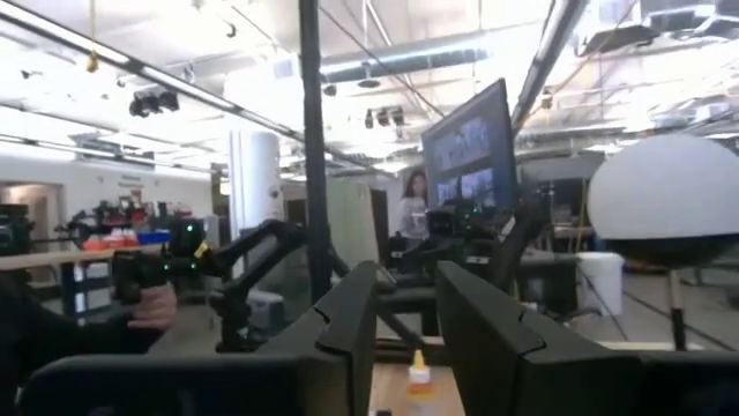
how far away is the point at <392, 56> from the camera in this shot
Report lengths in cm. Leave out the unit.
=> 369.8
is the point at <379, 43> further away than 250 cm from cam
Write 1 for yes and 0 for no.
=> 1
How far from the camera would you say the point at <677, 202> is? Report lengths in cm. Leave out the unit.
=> 48.6
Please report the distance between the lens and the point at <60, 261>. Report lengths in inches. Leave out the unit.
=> 116.7
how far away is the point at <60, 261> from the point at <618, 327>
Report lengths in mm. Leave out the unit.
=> 4619
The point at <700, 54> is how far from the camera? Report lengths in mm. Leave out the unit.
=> 4009
